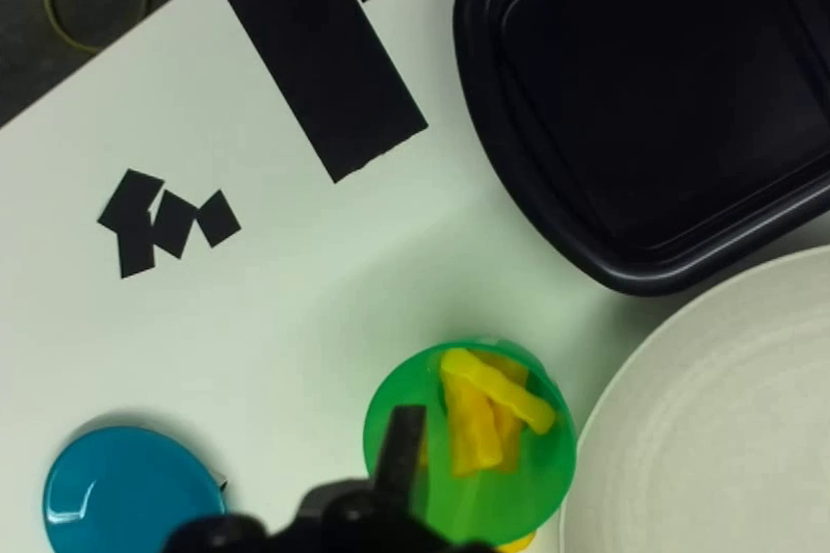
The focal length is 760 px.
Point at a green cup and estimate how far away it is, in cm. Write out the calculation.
Pixel: (490, 506)
Opposite edges: (397, 367), (557, 507)
Size in the image = √((557 − 397)² + (507 − 367)²) = 213 px
Actual size ≈ 8.8 cm
Distance = focal length × actual size / size in the image = 760 × 8.8 / 213 = 31.4 cm
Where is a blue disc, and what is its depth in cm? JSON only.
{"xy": [129, 485], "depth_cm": 37.5}
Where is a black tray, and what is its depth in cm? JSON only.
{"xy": [702, 94], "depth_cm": 31.2}
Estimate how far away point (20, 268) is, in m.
0.367
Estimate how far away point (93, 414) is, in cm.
37.8
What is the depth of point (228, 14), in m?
0.333
